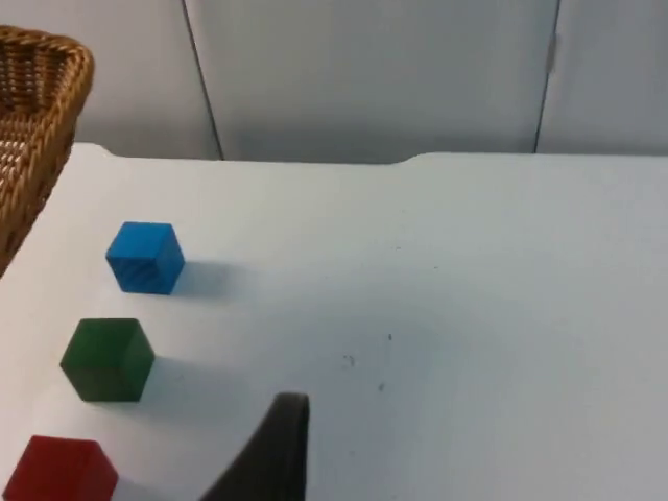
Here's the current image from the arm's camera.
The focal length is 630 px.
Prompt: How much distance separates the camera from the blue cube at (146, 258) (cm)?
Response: 59.2 cm

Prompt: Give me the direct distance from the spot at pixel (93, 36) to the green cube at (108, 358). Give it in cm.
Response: 46.5 cm

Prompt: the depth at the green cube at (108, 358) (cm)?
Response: 50.4 cm

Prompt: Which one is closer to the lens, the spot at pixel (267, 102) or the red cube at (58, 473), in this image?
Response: the red cube at (58, 473)

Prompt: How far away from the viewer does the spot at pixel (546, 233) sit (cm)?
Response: 65.0 cm

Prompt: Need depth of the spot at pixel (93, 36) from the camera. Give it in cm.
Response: 78.2 cm

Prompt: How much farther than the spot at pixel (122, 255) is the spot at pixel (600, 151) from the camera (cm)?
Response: 20.3 cm

